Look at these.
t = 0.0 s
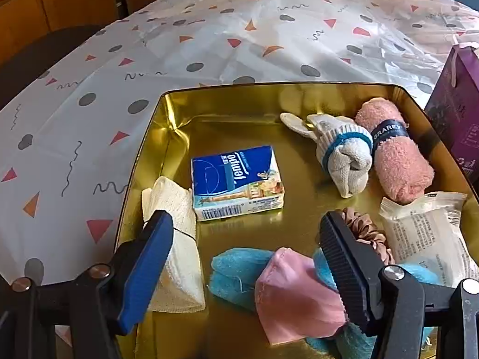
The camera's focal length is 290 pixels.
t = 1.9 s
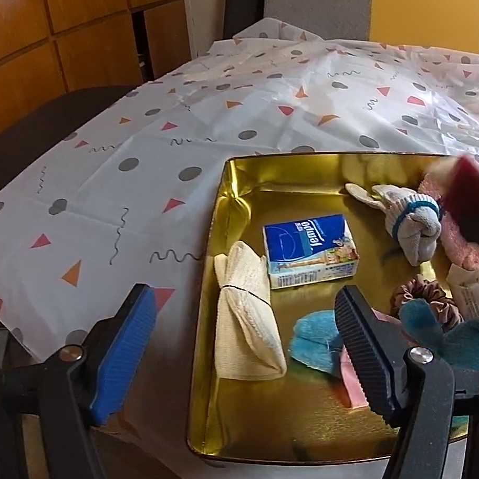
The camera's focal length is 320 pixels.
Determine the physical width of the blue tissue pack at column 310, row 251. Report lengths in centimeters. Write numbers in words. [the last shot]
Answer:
Seven centimetres.
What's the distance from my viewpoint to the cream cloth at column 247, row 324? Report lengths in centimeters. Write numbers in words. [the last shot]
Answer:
Twenty centimetres.
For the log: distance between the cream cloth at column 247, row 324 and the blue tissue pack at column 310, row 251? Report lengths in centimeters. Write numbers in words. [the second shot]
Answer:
Nine centimetres.
